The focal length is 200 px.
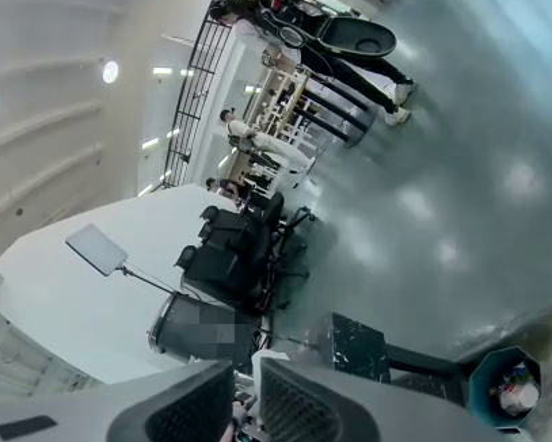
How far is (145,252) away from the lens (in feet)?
8.022

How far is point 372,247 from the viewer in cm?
123.1

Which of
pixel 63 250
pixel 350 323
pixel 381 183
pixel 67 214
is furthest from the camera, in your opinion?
pixel 67 214

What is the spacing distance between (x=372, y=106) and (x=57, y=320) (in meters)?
3.873

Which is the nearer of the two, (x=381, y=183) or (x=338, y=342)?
(x=338, y=342)

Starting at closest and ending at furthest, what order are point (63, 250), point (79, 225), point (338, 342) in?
1. point (338, 342)
2. point (63, 250)
3. point (79, 225)

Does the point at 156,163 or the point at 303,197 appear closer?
the point at 303,197

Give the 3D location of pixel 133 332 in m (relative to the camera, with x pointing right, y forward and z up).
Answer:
(-1.287, 1.401, -0.988)

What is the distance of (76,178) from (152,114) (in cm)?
319.7

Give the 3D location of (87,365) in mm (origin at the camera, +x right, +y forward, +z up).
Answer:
(-1416, 906, -1048)

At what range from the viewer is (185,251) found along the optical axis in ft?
6.927

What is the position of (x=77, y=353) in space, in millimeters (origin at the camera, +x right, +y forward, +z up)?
(-1533, 932, -977)

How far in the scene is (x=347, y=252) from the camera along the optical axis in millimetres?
1433

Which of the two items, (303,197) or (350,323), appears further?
(303,197)

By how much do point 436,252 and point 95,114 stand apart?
8.320 meters

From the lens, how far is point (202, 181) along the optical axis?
6547 millimetres

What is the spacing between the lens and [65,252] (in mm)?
1819

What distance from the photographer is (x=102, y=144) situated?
5.514 m

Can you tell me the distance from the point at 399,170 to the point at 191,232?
293.5cm

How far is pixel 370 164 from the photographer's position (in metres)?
1.758

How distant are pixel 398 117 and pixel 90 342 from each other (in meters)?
3.190

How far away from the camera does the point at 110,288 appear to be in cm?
169.1

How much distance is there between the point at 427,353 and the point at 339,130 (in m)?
2.418
